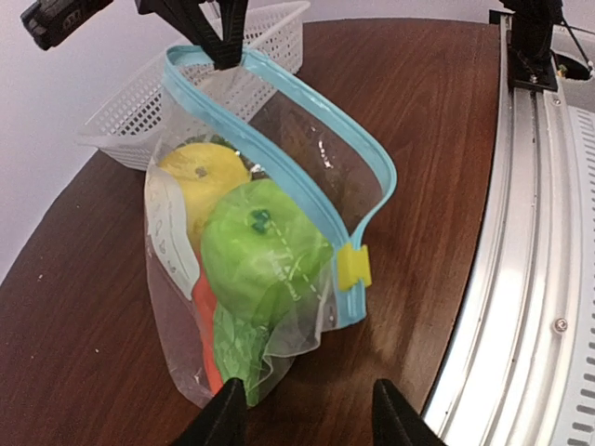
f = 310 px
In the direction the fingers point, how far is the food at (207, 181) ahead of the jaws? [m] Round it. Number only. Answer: 0.11
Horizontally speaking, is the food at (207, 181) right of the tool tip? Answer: no
